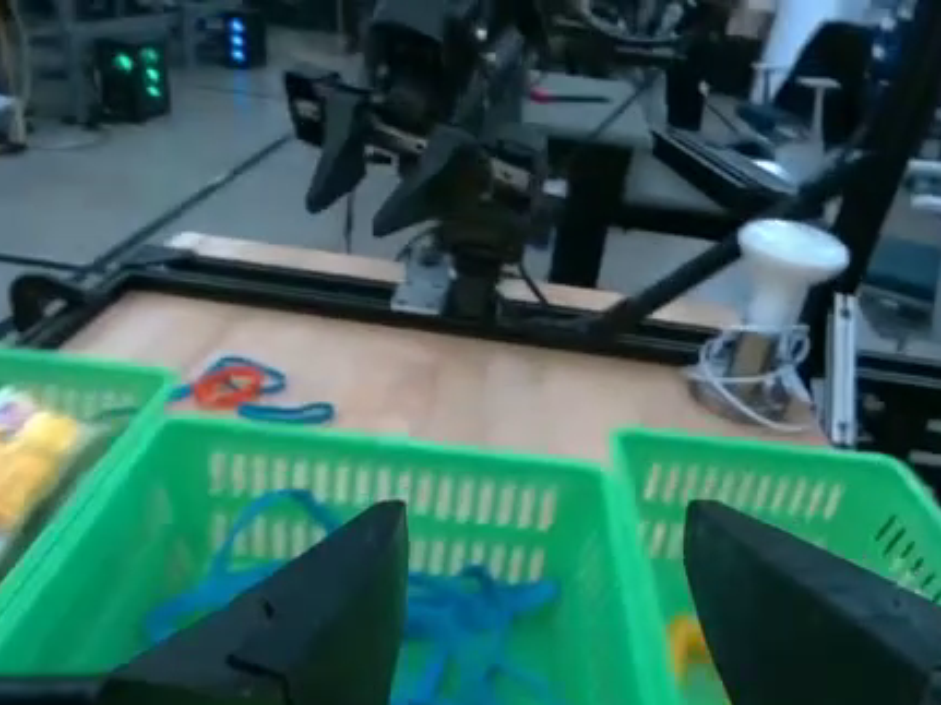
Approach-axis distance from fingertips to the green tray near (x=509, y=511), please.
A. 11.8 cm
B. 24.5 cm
A

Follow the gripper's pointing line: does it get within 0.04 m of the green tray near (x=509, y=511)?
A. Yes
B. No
B

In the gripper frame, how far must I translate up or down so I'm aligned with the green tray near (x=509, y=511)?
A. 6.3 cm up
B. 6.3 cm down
B

